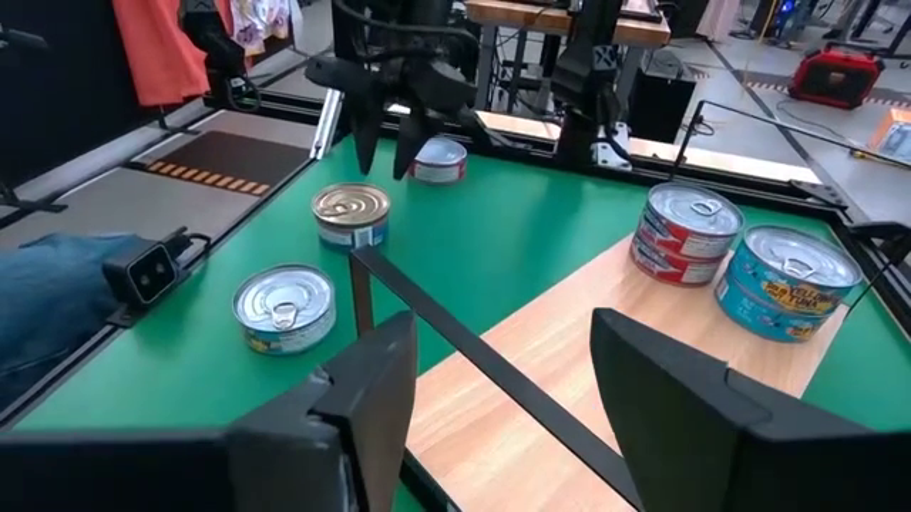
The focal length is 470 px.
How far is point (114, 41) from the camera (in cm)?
200.7
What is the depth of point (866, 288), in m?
0.53
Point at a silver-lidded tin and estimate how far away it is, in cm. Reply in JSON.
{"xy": [286, 297], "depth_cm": 41.8}
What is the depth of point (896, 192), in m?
2.53
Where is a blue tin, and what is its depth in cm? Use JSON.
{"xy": [792, 269], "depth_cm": 36.3}
